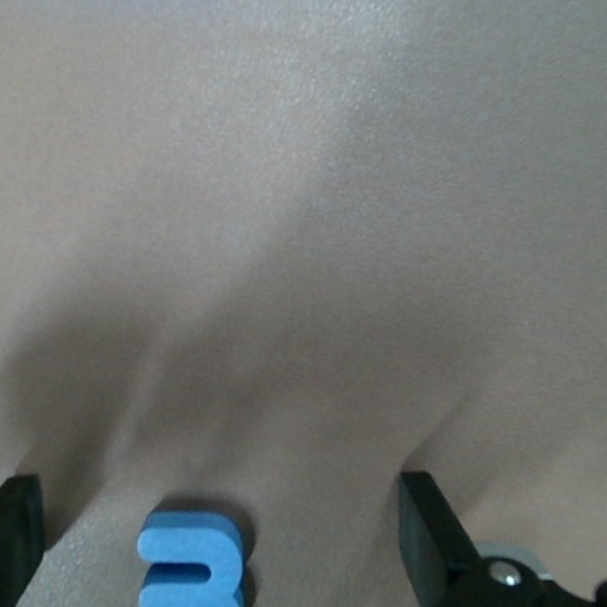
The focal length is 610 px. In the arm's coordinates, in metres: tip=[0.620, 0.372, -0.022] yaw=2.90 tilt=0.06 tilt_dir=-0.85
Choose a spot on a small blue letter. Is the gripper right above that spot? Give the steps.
Small blue letter: pixel (191, 595)
Going straight down, the gripper lands at: (219, 482)
Gap right in the image ≈ -0.004 m
Gap up in the image ≈ -0.016 m
Image right, in the arm's axes = (cos(yaw), sin(yaw)) = (cos(2.90), sin(2.90)) = (-0.971, 0.239)
Image up, in the arm's axes = (-sin(yaw), cos(yaw)) = (-0.239, -0.971)
Move = gap right · image right + gap up · image up = -0.004 · (-0.971, 0.239) + (-0.016) · (-0.239, -0.971) = (0.008, 0.015) m
New position = tip + move = (0.620, 0.372) + (0.008, 0.015) = (0.628, 0.387) m
Distance to move = √(0.008² + 0.015²) = 0.017 m
Lined up (within 0.02 m)? 0.017 < 0.02, so yes
